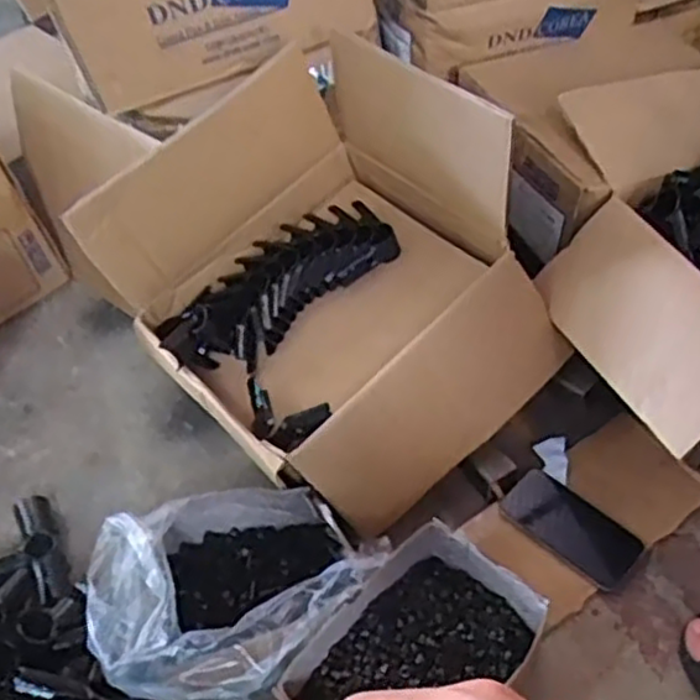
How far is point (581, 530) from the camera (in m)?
0.832
